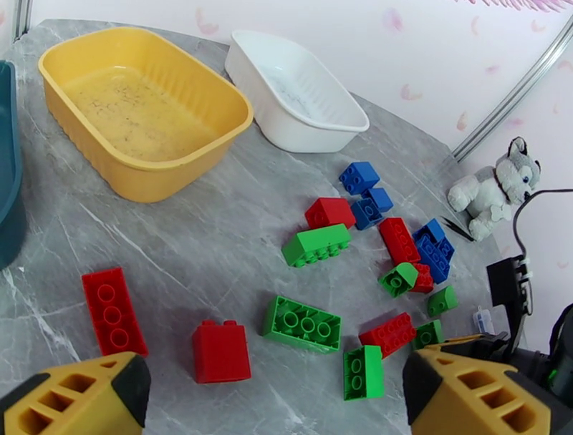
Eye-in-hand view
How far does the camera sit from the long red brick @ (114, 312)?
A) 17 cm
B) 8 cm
A) 17 cm
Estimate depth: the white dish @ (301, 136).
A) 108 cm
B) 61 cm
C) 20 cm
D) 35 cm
D) 35 cm
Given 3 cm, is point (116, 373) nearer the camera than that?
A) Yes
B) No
B) No
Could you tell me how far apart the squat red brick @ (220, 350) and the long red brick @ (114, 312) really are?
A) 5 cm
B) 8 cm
B) 8 cm
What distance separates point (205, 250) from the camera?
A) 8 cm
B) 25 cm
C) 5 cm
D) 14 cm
B) 25 cm
